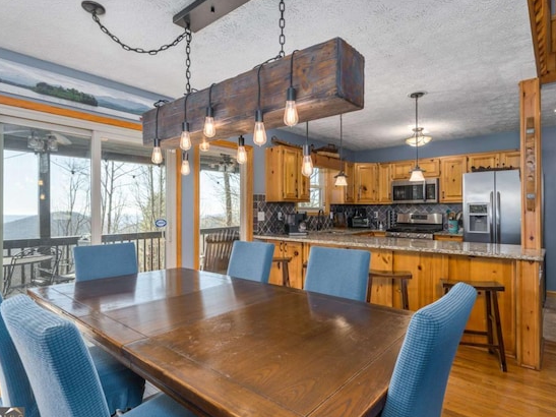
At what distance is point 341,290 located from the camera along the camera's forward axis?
6.77 ft

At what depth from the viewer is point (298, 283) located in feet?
13.1

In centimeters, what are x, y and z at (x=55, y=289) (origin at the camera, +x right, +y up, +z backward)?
(-138, -50, -204)

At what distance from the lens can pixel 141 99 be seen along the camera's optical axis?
3.33 meters

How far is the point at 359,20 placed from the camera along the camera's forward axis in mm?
2111

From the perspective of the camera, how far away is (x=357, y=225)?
6.16 m

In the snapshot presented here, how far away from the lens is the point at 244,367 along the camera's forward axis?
3.33ft

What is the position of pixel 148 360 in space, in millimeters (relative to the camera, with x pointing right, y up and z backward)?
(-423, -499, -1067)

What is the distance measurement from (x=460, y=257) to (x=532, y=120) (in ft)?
4.57

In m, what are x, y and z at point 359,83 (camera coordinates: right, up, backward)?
(0.37, 0.57, -1.46)

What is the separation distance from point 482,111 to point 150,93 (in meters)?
3.92

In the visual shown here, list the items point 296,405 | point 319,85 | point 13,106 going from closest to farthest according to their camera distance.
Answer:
1. point 296,405
2. point 319,85
3. point 13,106

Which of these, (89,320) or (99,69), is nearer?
(89,320)

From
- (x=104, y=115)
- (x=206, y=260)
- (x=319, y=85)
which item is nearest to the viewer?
(x=319, y=85)

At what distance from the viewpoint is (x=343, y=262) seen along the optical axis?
210 centimetres

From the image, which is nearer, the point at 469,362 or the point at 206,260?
the point at 469,362

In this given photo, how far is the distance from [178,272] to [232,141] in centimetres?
206

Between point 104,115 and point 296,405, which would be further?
point 104,115

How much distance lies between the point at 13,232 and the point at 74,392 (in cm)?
257

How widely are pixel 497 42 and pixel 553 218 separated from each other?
3637 mm

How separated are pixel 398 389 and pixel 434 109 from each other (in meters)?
3.86

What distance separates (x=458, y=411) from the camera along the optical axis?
1962mm

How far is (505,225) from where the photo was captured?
4091 mm
